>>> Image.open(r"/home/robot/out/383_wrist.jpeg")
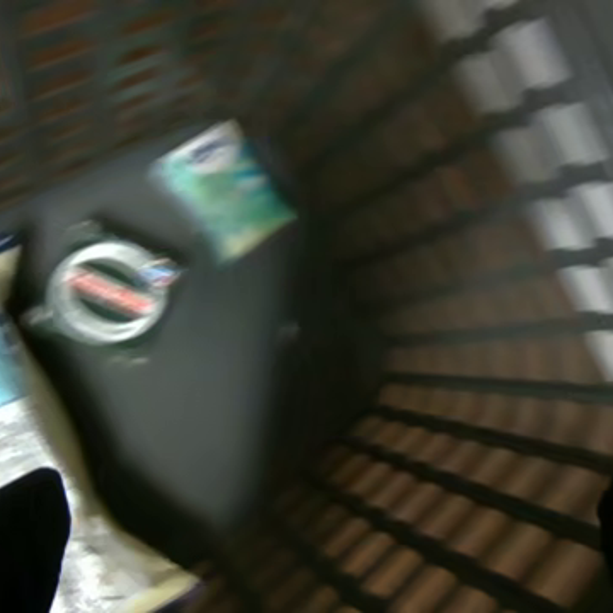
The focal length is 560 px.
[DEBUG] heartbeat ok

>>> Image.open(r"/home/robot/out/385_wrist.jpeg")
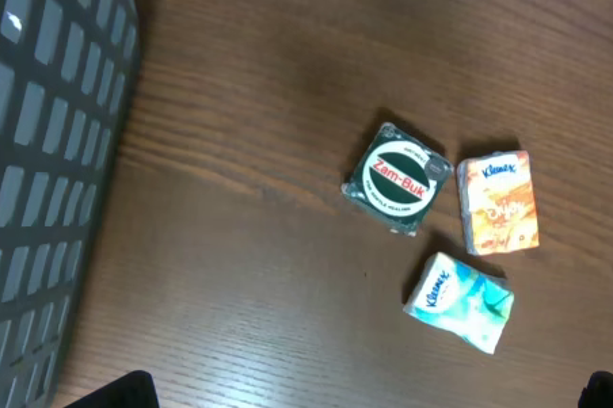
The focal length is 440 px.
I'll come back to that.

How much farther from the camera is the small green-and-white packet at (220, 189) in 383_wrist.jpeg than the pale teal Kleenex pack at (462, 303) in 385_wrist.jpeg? 50 millimetres
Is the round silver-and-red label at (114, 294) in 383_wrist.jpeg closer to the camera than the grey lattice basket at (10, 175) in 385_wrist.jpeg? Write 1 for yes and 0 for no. 0
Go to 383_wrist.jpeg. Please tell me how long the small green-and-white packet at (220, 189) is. 81 millimetres
